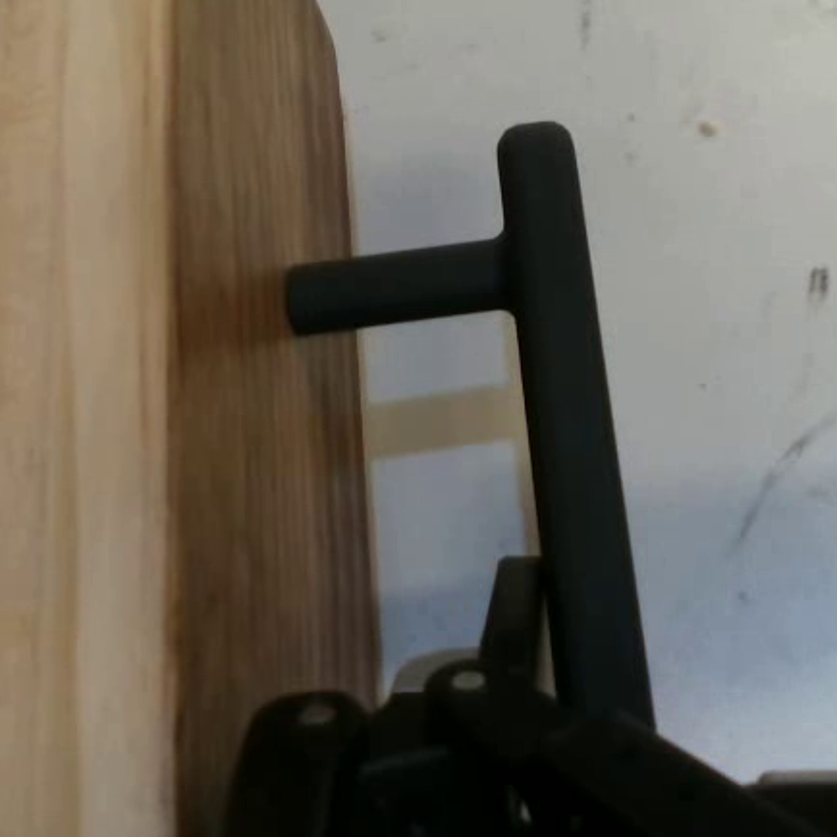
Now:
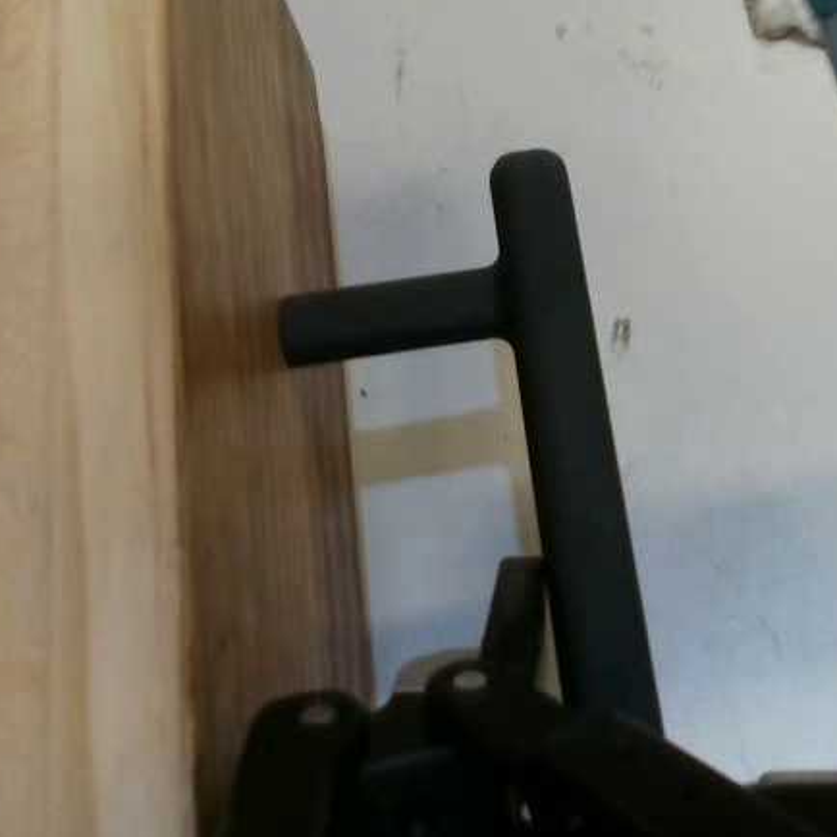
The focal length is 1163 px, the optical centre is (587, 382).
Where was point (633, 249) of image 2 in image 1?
[829, 200]
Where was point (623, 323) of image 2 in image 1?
[821, 272]
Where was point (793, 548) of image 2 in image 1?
out of view
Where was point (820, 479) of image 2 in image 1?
out of view
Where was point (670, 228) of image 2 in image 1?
out of view
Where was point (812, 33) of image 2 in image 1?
out of view
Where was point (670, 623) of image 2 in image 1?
out of view
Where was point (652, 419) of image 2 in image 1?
out of view
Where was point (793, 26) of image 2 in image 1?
out of view
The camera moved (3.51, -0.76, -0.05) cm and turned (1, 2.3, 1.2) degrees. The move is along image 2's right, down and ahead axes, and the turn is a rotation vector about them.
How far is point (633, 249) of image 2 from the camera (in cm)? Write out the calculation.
In image 1: (829, 200)
Lens distortion: small
With the camera's turn undone = (829, 200) rotated by (-1, -2.3, -1.2) degrees = (777, 218)
Disparity in x = 777 − 633 = 144 px
Pixels from centre = 777 − 587 = 190 px
Depth = (focal length × move right − pixels from centre × move ahead) / disparity = (1163 × 3.51 − 190 × (-0.05)) / 144 = (4082.13 − (-9.5)) / 144 = 4091.63 / 144 = 28.4 cm
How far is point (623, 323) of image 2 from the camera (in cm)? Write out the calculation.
In image 1: (821, 272)
Lens distortion: small
With the camera's turn undone = (821, 272) rotated by (-1, -2.3, -1.2) degrees = (770, 289)
Disparity in x = 770 − 623 = 147 px
Pixels from centre = 770 − 587 = 183 px
Depth = (focal length × move right − pixels from centre × move ahead) / disparity = (1163 × 3.51 − 183 × (-0.05)) / 147 = (4082.13 − (-9.15)) / 147 = 4091.28 / 147 = 27.8 cm
